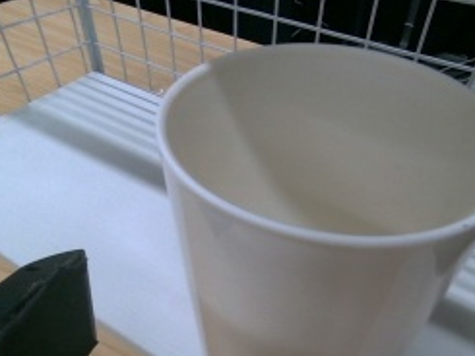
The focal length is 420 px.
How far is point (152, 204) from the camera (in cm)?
21.8
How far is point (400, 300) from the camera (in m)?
0.081
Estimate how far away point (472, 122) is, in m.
0.093
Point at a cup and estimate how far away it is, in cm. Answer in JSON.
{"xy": [342, 159], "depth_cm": 12.3}
